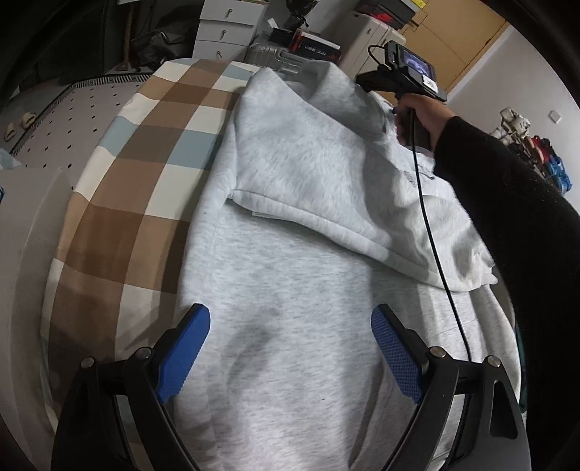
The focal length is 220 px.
Can you tell how far the large light-grey sweatshirt located at (290, 272) is from the camera? In metres, please. Round it.
The z-distance from the camera to the large light-grey sweatshirt located at (290, 272) is 0.18 m.

Can you tell how far the spot at pixel (251, 409) is from the camera? In metres, please. Round it.
The z-distance from the camera to the spot at pixel (251, 409) is 0.13 m.

Can you tell how far the spot at pixel (318, 261) is from the camera? In metres, please. Round it.
The z-distance from the camera to the spot at pixel (318, 261) is 0.20 m.

Can you tell how far the spot at pixel (148, 249) is from the camera? In metres, please. Round it.
The z-distance from the camera to the spot at pixel (148, 249) is 0.15 m.

Can you tell how far the spot at pixel (210, 347) is from the camera? In metres, please. Round it.
The z-distance from the camera to the spot at pixel (210, 347) is 0.13 m.

